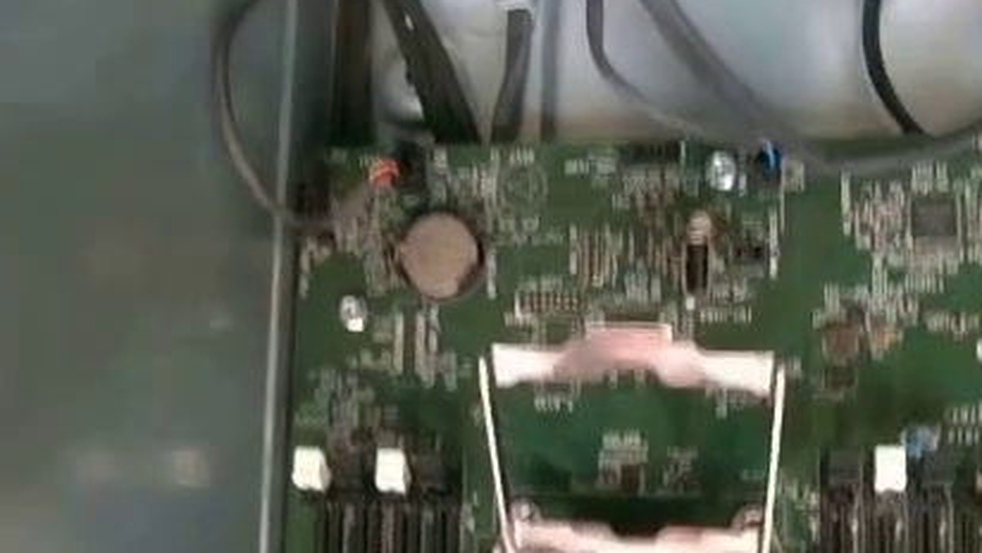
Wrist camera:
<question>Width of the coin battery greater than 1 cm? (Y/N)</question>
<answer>Y</answer>
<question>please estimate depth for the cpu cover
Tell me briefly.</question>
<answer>The distance from the camera to the cpu cover is 23.2 cm.</answer>
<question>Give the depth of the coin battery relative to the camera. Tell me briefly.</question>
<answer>Measured from the camera, the coin battery is 23.9 cm away.</answer>
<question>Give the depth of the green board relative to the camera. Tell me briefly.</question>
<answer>Seen from the camera, the green board lies at a depth of 22.7 cm.</answer>
